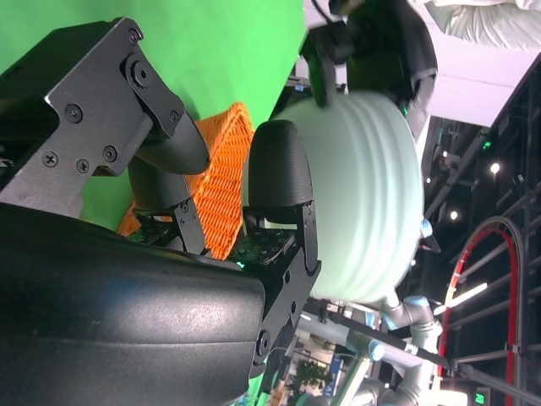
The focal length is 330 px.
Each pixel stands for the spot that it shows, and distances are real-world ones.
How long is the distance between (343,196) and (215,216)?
37.0 cm

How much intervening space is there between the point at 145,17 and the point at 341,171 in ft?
0.99

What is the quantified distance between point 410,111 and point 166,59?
1.007 ft

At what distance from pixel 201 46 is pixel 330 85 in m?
0.31

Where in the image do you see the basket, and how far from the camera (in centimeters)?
(220, 182), 58.4 centimeters

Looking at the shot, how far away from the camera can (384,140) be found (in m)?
0.23

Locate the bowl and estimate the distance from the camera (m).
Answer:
(373, 194), 0.224 m

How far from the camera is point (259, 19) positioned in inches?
25.26

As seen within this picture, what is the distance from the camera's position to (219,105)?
57.0 cm

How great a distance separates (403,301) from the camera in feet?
5.34

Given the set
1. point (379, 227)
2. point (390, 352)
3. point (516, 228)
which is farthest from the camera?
point (516, 228)

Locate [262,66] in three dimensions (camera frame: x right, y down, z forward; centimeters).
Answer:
(-2.7, -29.4, 70.9)

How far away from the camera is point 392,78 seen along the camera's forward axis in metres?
0.27

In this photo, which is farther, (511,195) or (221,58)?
(511,195)

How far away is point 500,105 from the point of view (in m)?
2.55

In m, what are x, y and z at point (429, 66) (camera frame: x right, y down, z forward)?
(0.126, -0.110, 0.264)

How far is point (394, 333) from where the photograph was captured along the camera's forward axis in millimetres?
1642

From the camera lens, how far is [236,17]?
553 millimetres

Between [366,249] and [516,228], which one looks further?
[516,228]
